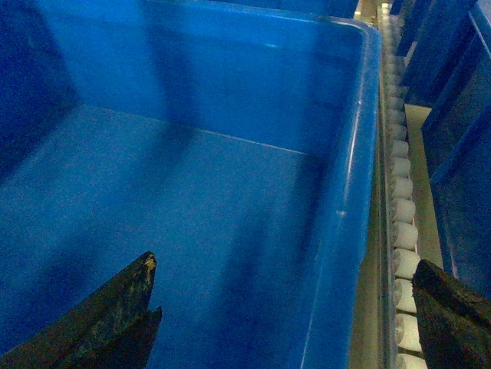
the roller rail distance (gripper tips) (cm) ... 30.9
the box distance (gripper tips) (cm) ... 25.2
